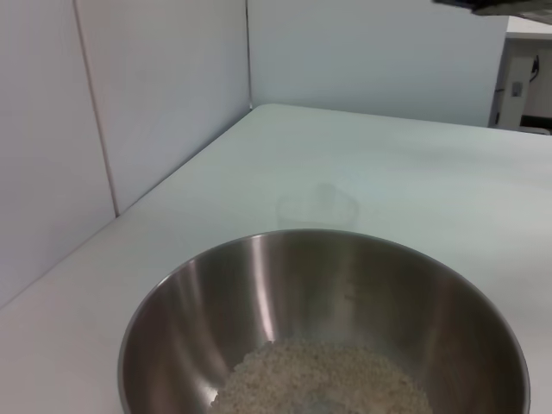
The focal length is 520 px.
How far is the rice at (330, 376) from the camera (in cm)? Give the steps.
Real span ≈ 12.8 cm
Endpoints: (228, 376), (409, 376)
Span in the image = 409 - 228 = 181 px
Distance from the camera = focal length * real span / span in the image = 520 * 12.8 / 181 = 36.8 cm
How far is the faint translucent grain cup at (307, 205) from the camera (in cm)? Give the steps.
Real span ≈ 9.2 cm
Endpoints: (277, 205), (358, 206)
Span in the image = sqrt((358 - 277)^2 + (206 - 205)^2) = 81 px
Distance from the camera = focal length * real span / span in the image = 520 * 9.2 / 81 = 59.1 cm
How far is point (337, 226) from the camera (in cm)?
55.8
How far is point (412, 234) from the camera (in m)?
0.540
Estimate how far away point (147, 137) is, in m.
0.616
